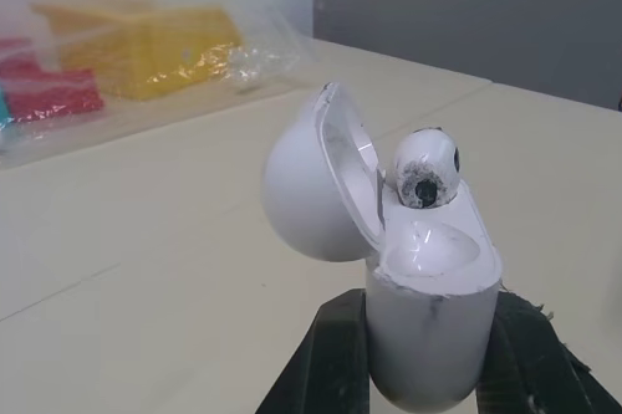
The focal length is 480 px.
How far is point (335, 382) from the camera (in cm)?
6.4
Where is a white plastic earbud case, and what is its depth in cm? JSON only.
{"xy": [433, 261], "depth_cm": 6.9}
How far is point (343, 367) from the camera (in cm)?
6.6
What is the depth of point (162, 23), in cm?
48.4
